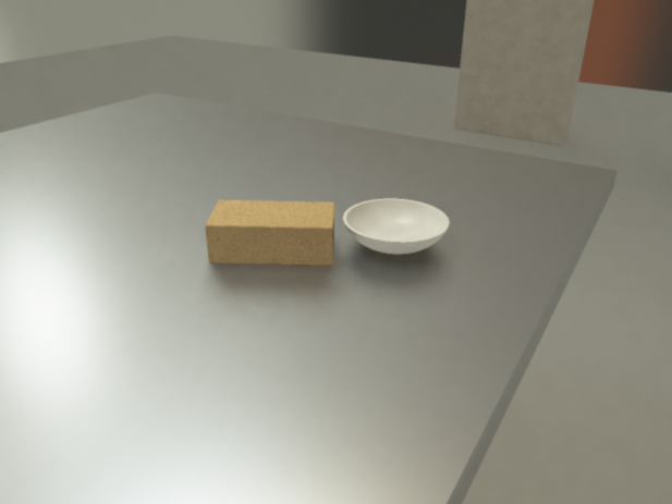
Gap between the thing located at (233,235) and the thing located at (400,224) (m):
0.009
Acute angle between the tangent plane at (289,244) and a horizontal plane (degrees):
90
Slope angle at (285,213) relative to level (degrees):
0
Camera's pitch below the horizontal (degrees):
27
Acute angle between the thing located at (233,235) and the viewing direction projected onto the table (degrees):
89
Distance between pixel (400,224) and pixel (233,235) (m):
0.184
